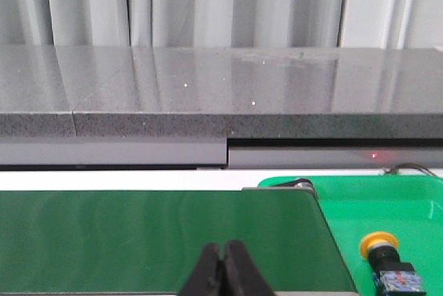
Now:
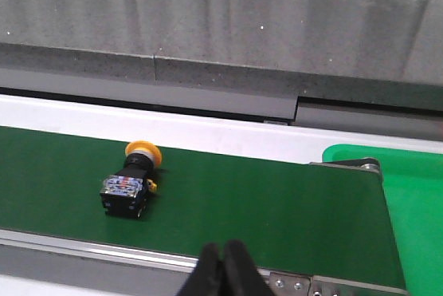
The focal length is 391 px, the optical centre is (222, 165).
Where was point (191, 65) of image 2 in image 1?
[113, 117]
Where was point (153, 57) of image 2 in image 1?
[71, 112]
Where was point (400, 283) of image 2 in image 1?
[350, 287]
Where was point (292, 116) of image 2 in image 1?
[224, 161]
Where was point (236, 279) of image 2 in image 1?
on the gripper
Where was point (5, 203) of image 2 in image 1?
out of view
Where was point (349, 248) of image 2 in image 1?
[291, 260]
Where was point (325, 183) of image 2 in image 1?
[259, 205]
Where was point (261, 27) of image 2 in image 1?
[185, 85]
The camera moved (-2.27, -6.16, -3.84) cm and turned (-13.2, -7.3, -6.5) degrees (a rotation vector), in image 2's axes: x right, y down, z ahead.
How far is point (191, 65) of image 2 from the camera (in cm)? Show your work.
In image 1: (113, 117)
Lens distortion: small
With the camera's turn undone = (113, 117) rotated by (13.2, 7.3, 6.5) degrees = (172, 14)
Disparity in y = 14 - 65 = -51 px
Pixels from centre = 14 - 165 = -151 px
Depth = (focal length * move down - pixels from centre * move ahead) / disparity = (391 * (-6.16) - (-151) * (-3.84)) / (-51) = (-2408.56 - 579.84) / (-51) = -2988.4 / (-51) = 58.6 cm
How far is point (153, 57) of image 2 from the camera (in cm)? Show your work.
In image 1: (71, 112)
Lens distortion: small
With the camera's turn undone = (71, 112) rotated by (13.2, 7.3, 6.5) degrees = (130, 5)
Disparity in y = 5 - 57 = -52 px
Pixels from centre = 5 - 165 = -160 px
Depth = (focal length * move down - pixels from centre * move ahead) / disparity = (391 * (-6.16) - (-160) * (-3.84)) / (-52) = (-2408.56 - 614.4) / (-52) = -3022.96 / (-52) = 58.1 cm
